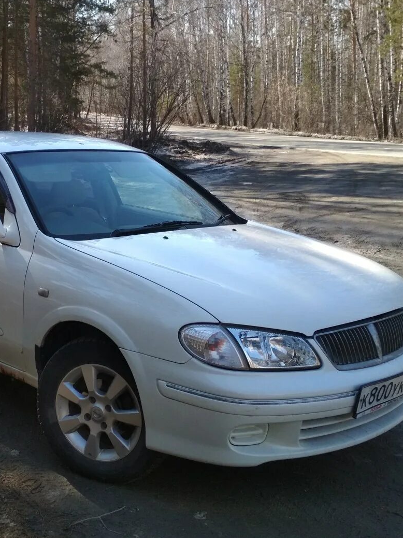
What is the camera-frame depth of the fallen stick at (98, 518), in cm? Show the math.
Opposite edges: (70, 525), (125, 508)
Real size across the line of sight ≈ 25.1 cm
Size in the image = √((125 - 70)² + (525 - 508)²) = 58 px
Focal length ≈ 700 px
Distance from the camera = focal length · real size / size in the image = 700 · 25.1 / 58 = 302.9 cm
